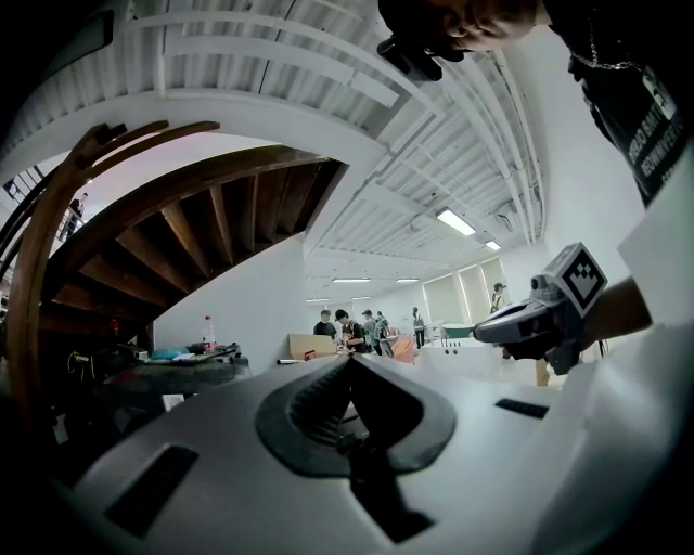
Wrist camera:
Operator: How far does the camera sit from the wooden staircase at pixel (218, 207)? Roughly is fine.
Robot: 0.8 meters
